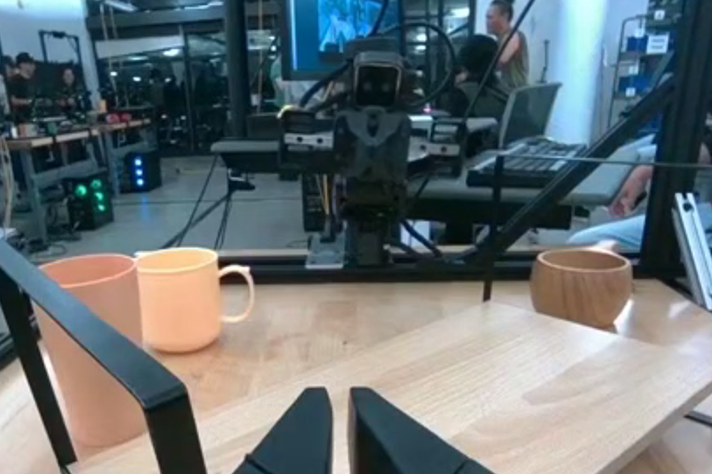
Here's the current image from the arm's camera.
If air were blown at the orange cup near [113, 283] from the photo's middle outward, which way would the orange cup be pushed, left or right?
=> left
Moving the orange mug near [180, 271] away from the photo's centre by pulling: which side is the puller on, right or left?
=> left
To protect a centred gripper from the orange mug, on which side should a bumper pad go, left or right?
=> left
